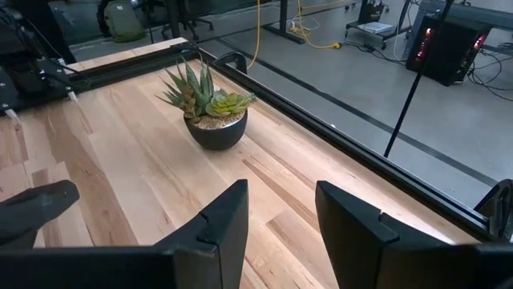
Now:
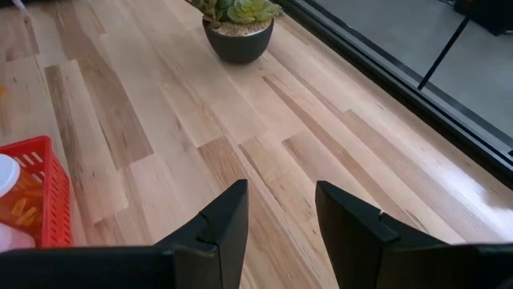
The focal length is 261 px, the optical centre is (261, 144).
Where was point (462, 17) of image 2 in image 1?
[415, 74]
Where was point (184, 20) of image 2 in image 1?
[167, 112]
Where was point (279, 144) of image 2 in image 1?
[264, 226]
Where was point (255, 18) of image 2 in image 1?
[230, 112]
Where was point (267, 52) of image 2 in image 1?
[244, 136]
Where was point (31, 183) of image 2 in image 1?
out of view
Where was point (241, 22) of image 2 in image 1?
[218, 116]
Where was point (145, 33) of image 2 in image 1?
[131, 129]
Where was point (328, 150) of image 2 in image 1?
[311, 227]
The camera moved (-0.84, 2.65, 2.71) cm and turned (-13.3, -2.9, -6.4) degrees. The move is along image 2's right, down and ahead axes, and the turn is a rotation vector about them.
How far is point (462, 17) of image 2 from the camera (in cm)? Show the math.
In image 1: (415, 74)
Lens distortion: small
Without the rotation = (415, 74) rotated by (13.3, 2.9, 6.4) degrees = (460, 21)
Parallax in y = 21 - 17 = 4 px, too small to triangulate
Estimated depth ≈ 225.8 cm
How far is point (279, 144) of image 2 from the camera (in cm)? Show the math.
In image 1: (264, 226)
Lens distortion: small
Without the rotation = (264, 226) rotated by (13.3, 2.9, 6.4) degrees = (271, 164)
Parallax in y = 164 - 144 = 20 px
Pixels from centre = 164 - 144 = 20 px
Depth = (focal length · move down - pixels from centre · move ahead) / parallax = (261 · 2.65 - 20 · 2.71) / 20 = (691.65 - 54.2) / 20 = 637.45 / 20 = 31.9 cm
